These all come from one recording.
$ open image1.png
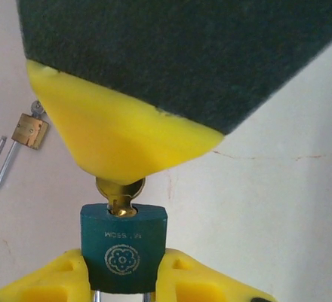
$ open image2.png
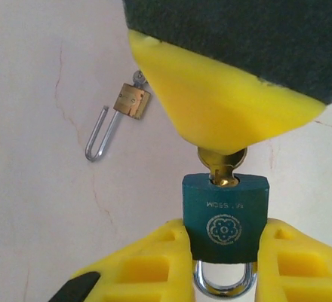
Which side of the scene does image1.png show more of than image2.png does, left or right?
right
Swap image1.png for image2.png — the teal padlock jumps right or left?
right
